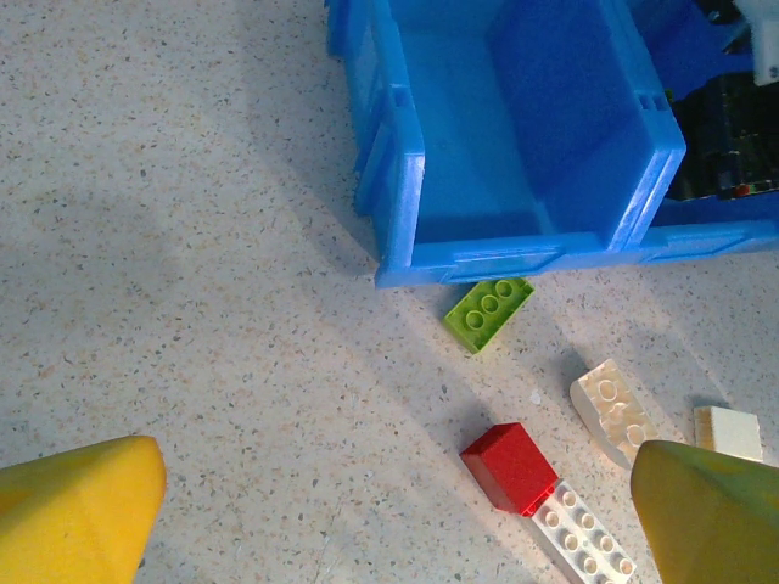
- Current distance from fingertips to the blue tray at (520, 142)? (in centimeters) Round it. Return JSON.
- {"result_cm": 32}
- How far does the hand have to reach forward to get level with the green lego? (in centimeters) Round it. Return JSON.
- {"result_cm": 20}
- Where's the green lego relative to the claw, left or right? Return JSON.
- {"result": "right"}
